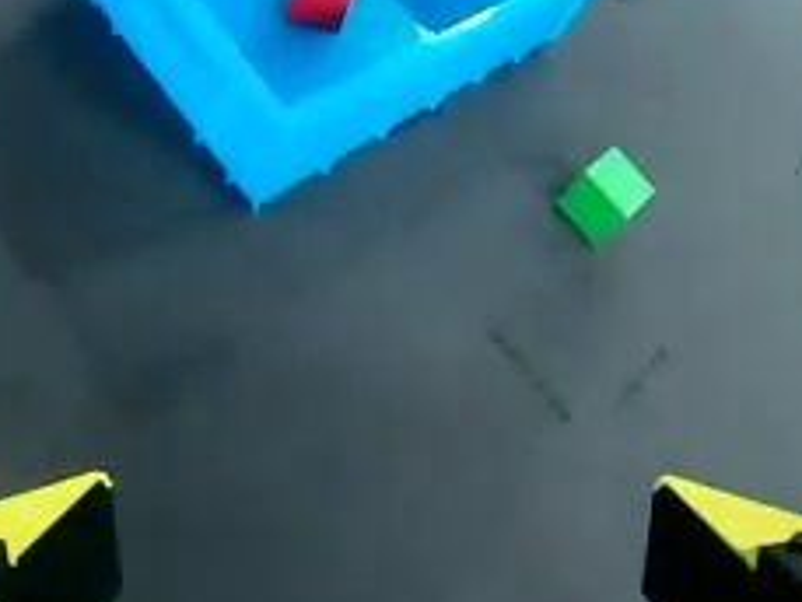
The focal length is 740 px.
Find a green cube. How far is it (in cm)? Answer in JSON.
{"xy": [607, 194], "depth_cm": 32.5}
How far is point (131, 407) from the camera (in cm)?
25.1
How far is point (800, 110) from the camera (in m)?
0.463
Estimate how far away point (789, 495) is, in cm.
30.7
